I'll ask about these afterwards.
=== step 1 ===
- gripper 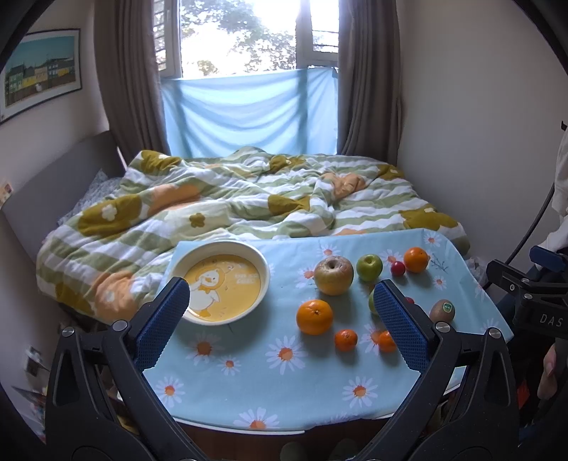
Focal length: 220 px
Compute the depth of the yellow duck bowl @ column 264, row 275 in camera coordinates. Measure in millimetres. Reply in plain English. The picture puts the yellow duck bowl @ column 264, row 275 at a depth of 391 mm.
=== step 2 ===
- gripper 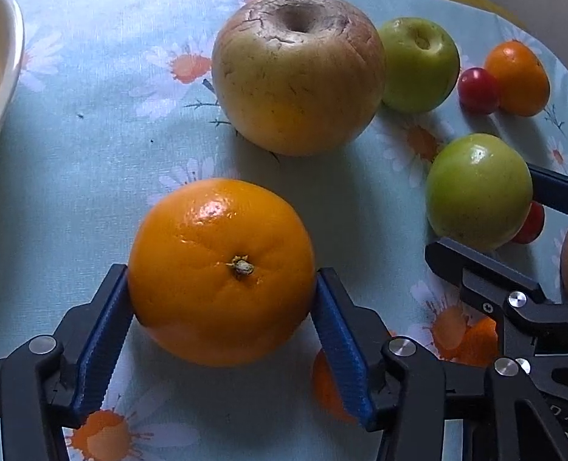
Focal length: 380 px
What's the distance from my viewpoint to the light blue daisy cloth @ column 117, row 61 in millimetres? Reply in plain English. The camera is separated from the light blue daisy cloth @ column 117, row 61 by 160 mm.
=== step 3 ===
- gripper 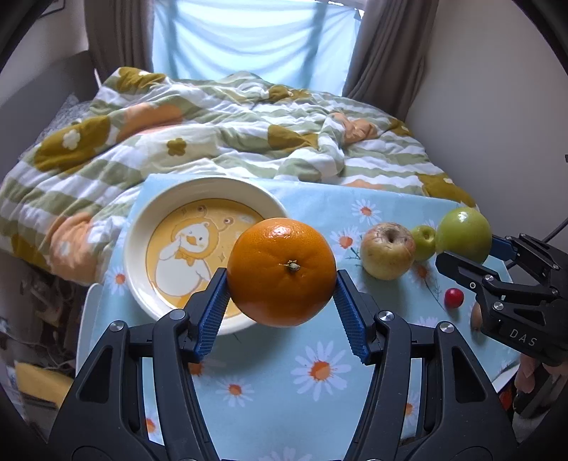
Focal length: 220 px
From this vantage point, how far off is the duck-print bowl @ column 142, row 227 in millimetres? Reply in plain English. From the viewpoint of this photo, the duck-print bowl @ column 142, row 227 is 227 mm away.
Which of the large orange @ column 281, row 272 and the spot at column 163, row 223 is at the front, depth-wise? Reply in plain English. Of the large orange @ column 281, row 272 and the spot at column 163, row 223, the one in front from the camera's view is the large orange @ column 281, row 272.
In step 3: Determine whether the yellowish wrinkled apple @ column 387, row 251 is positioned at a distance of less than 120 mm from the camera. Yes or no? no
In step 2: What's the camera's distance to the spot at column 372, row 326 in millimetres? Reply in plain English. Relative to the camera, the spot at column 372, row 326 sits at a depth of 91 mm.
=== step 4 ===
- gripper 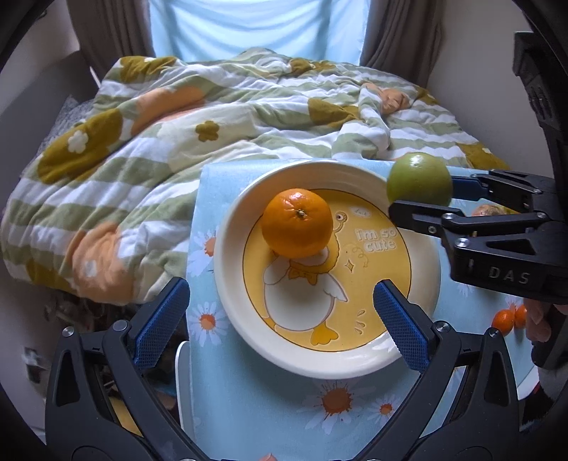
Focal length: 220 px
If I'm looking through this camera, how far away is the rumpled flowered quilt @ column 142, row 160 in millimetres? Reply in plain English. The camera's distance to the rumpled flowered quilt @ column 142, row 160 comes out to 465 mm.
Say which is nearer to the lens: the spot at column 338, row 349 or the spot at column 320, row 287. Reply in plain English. In this photo, of the spot at column 338, row 349 and the spot at column 320, row 287, the one closer to the camera is the spot at column 338, row 349.
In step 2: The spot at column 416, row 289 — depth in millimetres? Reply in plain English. From the lens, the spot at column 416, row 289 is about 165 mm away.
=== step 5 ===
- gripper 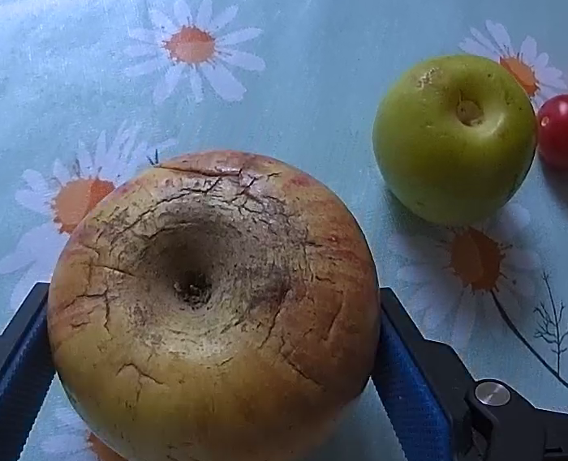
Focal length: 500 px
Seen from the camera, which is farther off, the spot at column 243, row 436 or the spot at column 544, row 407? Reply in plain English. Of the spot at column 243, row 436 and the spot at column 544, row 407, the one with the larger depth is the spot at column 544, row 407.
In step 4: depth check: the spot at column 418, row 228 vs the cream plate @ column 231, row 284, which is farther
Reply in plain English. Ranking the spot at column 418, row 228 and the cream plate @ column 231, row 284 by depth, the farther comes out as the cream plate @ column 231, row 284.
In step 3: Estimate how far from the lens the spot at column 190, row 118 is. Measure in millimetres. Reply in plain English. The depth at the spot at column 190, row 118 is 724 mm.
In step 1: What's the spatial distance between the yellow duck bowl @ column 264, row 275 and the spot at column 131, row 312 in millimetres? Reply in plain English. A string stretched from the yellow duck bowl @ column 264, row 275 to the spot at column 131, row 312 would measure 538 mm.
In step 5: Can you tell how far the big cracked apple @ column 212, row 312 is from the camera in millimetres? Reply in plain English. From the lens, the big cracked apple @ column 212, row 312 is about 86 mm away.
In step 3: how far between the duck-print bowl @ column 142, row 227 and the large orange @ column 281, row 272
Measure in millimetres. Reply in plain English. The actual distance between the duck-print bowl @ column 142, row 227 and the large orange @ column 281, row 272 is close to 218 mm.
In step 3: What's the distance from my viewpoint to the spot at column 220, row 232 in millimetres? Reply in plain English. The camera's distance to the spot at column 220, row 232 comes out to 263 mm.
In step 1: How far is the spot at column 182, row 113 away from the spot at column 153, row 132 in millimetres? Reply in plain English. The 3D distance between the spot at column 182, row 113 and the spot at column 153, row 132 comes to 268 mm.
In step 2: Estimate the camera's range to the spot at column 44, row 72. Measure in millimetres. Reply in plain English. Along the camera's viewing axis, the spot at column 44, row 72 is 146 mm out.
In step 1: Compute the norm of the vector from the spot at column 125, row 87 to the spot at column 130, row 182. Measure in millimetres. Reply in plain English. Going straight from the spot at column 125, row 87 to the spot at column 130, row 182 covers 756 mm.
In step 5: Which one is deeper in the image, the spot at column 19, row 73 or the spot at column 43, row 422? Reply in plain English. Of the spot at column 43, row 422 and the spot at column 19, row 73, the more remote from the camera is the spot at column 19, row 73.
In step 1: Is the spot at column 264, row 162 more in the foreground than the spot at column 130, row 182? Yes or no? no
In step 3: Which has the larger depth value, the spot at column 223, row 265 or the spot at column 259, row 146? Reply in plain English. In terms of distance to the camera, between the spot at column 223, row 265 and the spot at column 259, row 146 the larger belongs to the spot at column 259, row 146.
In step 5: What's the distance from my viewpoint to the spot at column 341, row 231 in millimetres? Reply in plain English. Looking through the camera, the spot at column 341, row 231 is about 95 mm away.
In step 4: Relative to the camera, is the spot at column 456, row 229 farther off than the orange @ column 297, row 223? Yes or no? no
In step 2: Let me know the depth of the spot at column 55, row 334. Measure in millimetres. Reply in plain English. The spot at column 55, row 334 sits 76 mm from the camera.
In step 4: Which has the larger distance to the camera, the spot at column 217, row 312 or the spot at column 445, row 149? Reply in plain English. Given the spot at column 217, row 312 and the spot at column 445, row 149, the farther one from the lens is the spot at column 445, row 149.
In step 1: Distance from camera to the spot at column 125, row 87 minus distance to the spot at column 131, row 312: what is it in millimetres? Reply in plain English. Along the viewing axis, the spot at column 125, row 87 lies beyond the spot at column 131, row 312 by 466 mm.
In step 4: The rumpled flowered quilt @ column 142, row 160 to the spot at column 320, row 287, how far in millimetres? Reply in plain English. distance from the rumpled flowered quilt @ column 142, row 160 to the spot at column 320, row 287 is roughly 527 mm
